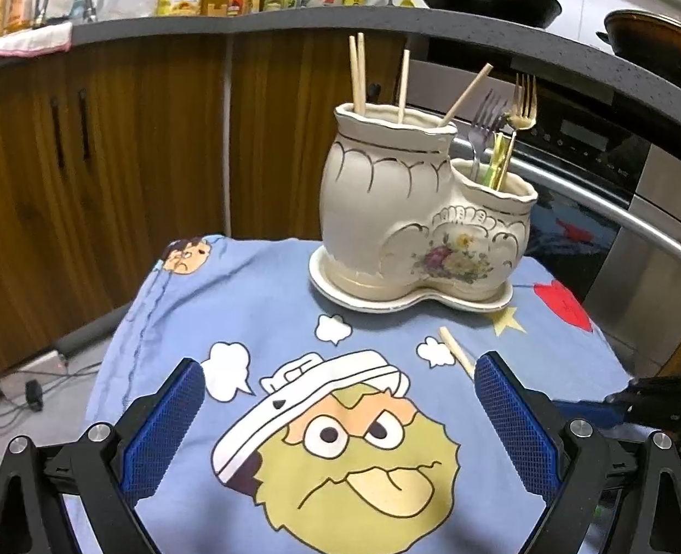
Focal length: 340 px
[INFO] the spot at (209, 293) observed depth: 25.6 cm
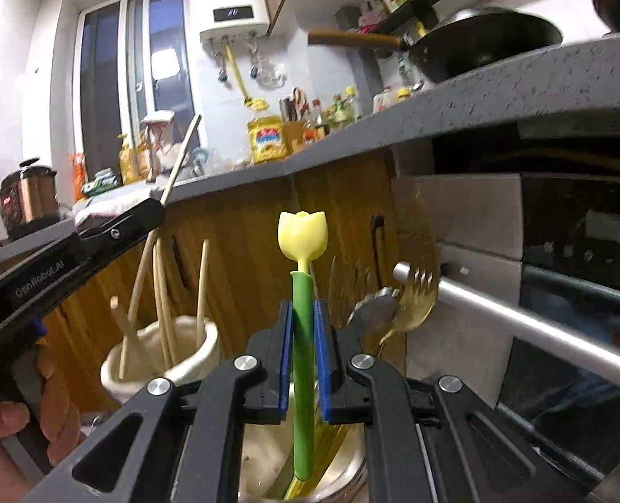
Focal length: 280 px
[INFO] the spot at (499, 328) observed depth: 18.4 cm
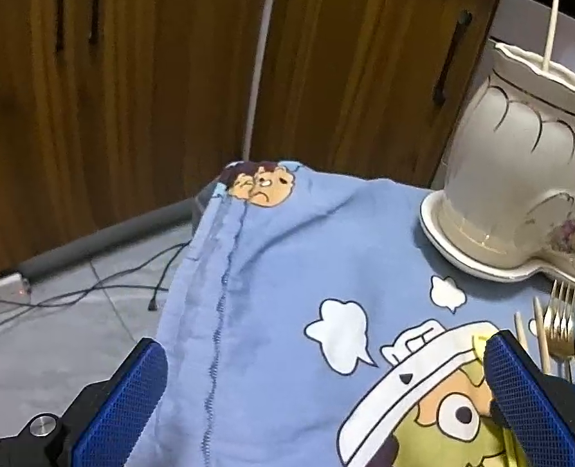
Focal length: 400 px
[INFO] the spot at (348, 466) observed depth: 15.0 cm
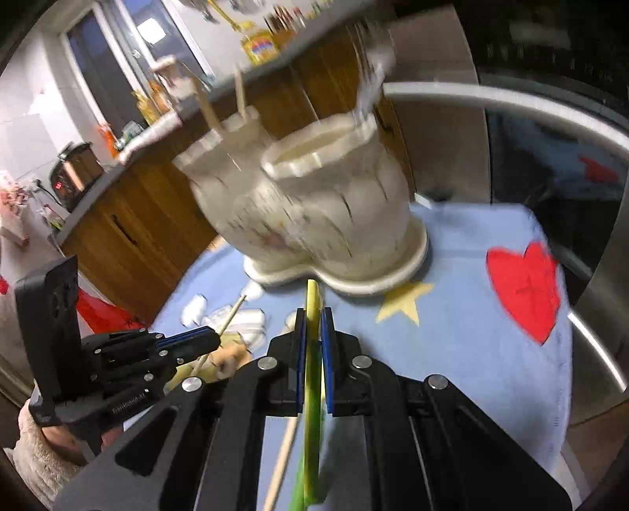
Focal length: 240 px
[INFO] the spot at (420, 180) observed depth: 43.5 cm
